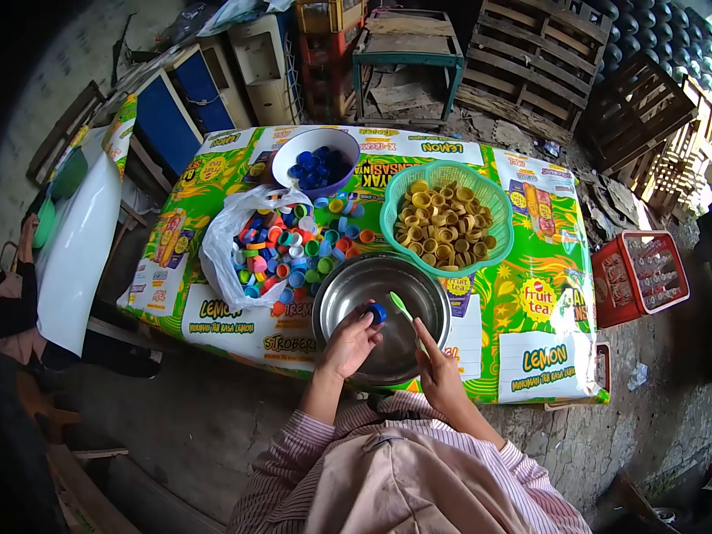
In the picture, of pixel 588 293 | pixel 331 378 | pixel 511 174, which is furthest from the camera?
pixel 511 174

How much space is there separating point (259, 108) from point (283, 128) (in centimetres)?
130.8

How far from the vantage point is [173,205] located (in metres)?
0.738

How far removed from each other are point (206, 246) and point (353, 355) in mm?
352

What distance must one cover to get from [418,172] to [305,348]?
0.429 metres

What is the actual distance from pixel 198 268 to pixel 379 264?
0.446 m

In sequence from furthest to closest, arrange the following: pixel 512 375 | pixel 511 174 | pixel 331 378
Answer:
1. pixel 511 174
2. pixel 512 375
3. pixel 331 378

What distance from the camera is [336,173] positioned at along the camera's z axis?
64.6 centimetres

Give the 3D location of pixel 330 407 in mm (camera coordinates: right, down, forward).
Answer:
(-42, 199, 357)

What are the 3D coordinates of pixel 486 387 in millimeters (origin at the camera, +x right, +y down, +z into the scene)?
(240, 227, 438)

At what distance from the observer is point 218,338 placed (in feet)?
1.736

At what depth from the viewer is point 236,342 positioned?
524 millimetres

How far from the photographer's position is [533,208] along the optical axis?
57.8 cm

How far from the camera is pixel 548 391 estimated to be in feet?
1.344

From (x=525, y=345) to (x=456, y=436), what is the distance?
0.311 metres

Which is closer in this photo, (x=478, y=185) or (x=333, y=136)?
(x=478, y=185)

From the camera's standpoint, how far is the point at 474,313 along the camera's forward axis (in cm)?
49.3

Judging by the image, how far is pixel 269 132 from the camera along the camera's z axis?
2.538ft

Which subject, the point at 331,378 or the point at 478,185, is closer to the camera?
the point at 331,378

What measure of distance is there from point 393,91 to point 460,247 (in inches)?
81.13

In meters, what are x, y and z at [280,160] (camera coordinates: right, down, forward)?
(-0.189, -0.257, 0.616)

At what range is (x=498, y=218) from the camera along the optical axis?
516mm
